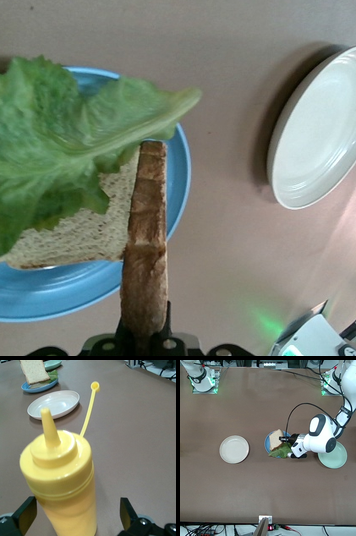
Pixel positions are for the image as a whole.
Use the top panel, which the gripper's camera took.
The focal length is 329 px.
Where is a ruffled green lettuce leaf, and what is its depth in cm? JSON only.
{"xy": [22, 163], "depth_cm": 17.8}
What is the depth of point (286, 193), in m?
0.415
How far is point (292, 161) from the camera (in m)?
0.403
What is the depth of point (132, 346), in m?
0.127
